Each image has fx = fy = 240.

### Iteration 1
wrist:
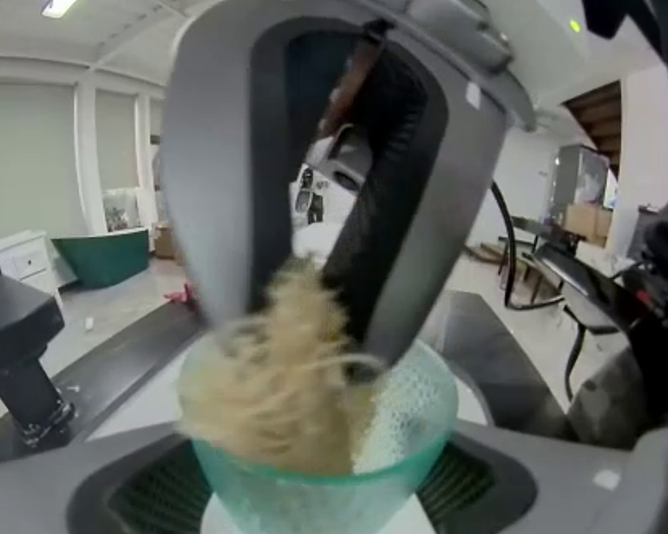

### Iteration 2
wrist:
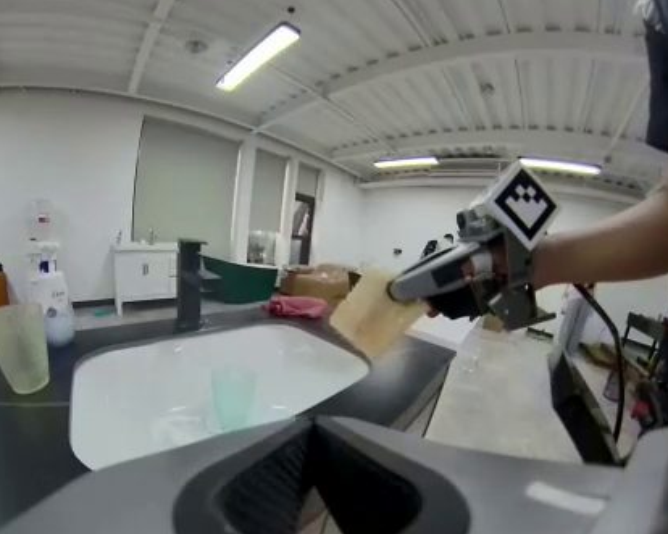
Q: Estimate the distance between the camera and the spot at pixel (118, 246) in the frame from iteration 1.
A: Maybe 2.16 m.
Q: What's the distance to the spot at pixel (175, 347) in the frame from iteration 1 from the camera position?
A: Depth: 0.22 m.
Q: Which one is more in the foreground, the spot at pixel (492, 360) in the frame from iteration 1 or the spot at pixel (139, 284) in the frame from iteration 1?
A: That's the spot at pixel (492, 360) in the frame from iteration 1.
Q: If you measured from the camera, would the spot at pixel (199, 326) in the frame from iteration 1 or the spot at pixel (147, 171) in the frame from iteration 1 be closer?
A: Should be the spot at pixel (199, 326) in the frame from iteration 1.
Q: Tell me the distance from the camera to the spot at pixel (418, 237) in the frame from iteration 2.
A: Looks like 5.13 m.
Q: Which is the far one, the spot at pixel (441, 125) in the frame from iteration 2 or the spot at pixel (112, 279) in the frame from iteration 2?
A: Looks like the spot at pixel (441, 125) in the frame from iteration 2.
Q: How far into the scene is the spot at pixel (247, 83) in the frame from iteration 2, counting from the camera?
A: Roughly 2.62 m from the viewpoint.
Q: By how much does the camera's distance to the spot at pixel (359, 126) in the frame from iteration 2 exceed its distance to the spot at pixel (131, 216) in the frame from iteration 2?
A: It's 1.22 m deeper.
